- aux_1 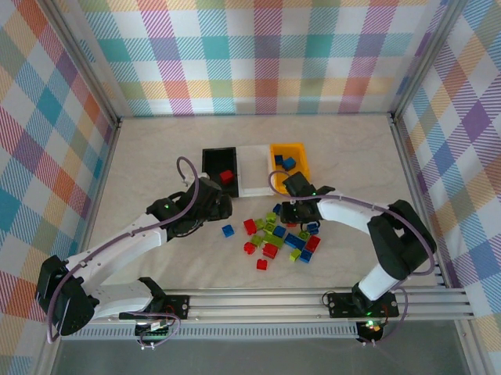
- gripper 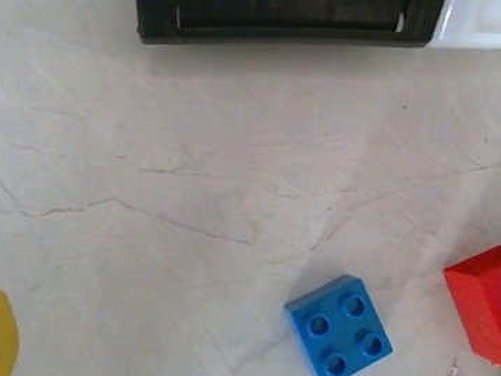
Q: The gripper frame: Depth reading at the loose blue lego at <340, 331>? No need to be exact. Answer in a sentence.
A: That's 210 millimeters.
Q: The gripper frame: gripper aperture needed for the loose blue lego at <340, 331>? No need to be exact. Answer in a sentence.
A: My estimate is 33 millimeters.
